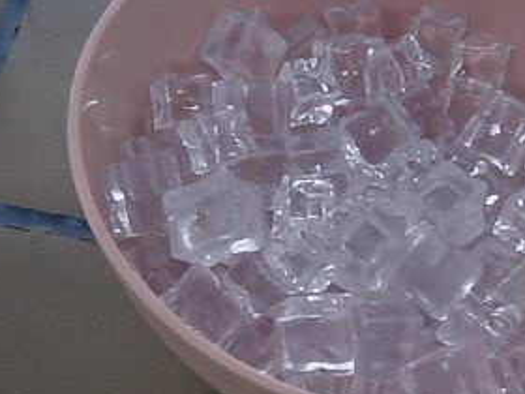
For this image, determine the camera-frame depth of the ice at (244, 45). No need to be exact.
13 in
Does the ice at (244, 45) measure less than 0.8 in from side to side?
Nope
